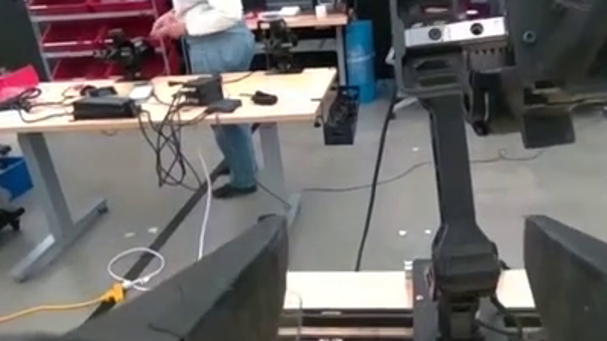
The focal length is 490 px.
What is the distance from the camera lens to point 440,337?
66.0cm

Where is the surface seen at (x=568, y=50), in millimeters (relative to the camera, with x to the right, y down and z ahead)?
(110, -50, 191)

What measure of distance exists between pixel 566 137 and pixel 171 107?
1.981 meters

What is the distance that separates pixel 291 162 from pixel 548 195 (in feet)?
5.586

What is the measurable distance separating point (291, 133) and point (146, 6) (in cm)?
211.4

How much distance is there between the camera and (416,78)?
24.5 centimetres

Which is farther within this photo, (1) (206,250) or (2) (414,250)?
(1) (206,250)

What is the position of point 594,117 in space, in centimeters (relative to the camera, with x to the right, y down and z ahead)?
(225.0, -40.5, 355.2)

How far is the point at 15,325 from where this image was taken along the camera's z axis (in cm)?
226.8

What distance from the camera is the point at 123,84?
8.225 feet

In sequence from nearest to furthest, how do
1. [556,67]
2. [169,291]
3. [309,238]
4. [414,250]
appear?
[169,291] → [556,67] → [414,250] → [309,238]

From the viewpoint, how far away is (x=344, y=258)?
94.04 inches

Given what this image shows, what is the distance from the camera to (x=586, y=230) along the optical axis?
2278 millimetres

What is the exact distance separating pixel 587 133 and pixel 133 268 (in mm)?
3057

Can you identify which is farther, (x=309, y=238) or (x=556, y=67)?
(x=309, y=238)

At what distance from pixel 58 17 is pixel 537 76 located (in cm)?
559.3

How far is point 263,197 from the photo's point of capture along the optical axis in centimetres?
302.8

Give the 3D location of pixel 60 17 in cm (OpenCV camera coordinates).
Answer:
(-233.3, -148.4, 502.2)

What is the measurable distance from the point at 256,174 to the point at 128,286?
3.140 feet

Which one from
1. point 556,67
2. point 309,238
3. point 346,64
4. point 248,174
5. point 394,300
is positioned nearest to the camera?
point 556,67

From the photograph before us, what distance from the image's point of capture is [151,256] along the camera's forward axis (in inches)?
103.21

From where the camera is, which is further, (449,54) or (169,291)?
(449,54)

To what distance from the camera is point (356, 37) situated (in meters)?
4.450
